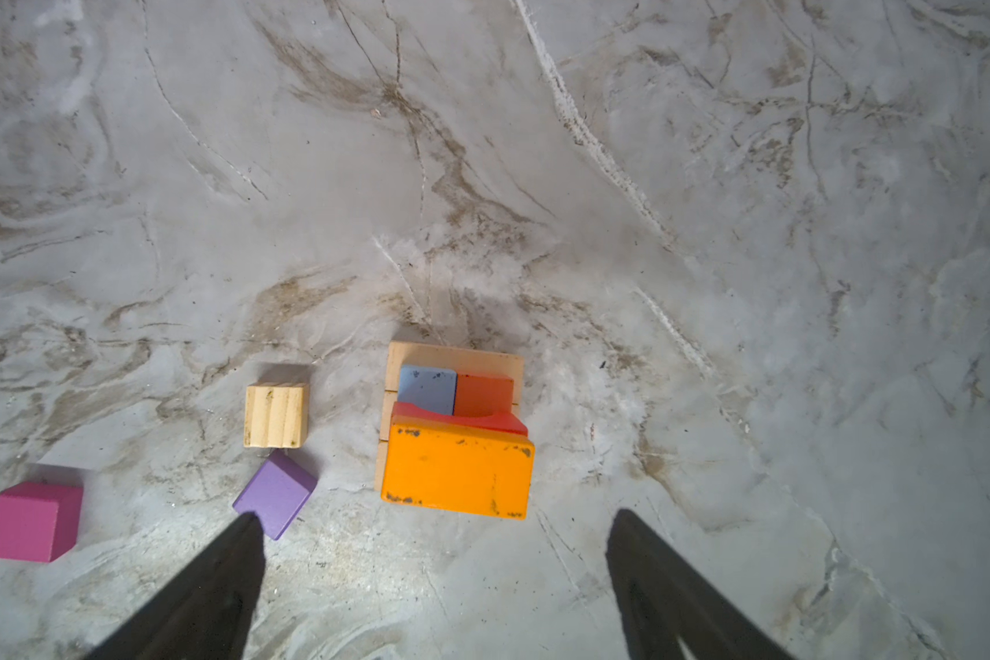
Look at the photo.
Query: Fingertips: closer than 7 centimetres to the tan cube near (274, 403)?
Result: No.
Query: How far forward until the jaws are level with the purple cube near (281, 485)? I need it in centimeters. Digits only.
Result: 8.3
Query: Robot, is the light blue block near (428, 386) under 7 centimetres from your finger tips?
Result: No.
Query: How far apart sideways are the gripper tips and the orange block near (451, 468), and in what direction? I need it in centimeters. Digits only. Count left as positive.
Result: -0.7
Query: How far in front of the tool tip does the orange block near (451, 468) sit along the gripper's axis, ignoring sideways offset? I need it in centimeters. Digits only.
Result: 4.6
Query: Please find the distance between the magenta block near (35, 523) and the gripper's fingertips. I need it in centimeters. Digits only.
Result: 22.9
Query: Is the tool tip left of the purple cube near (281, 485)?
Result: No.
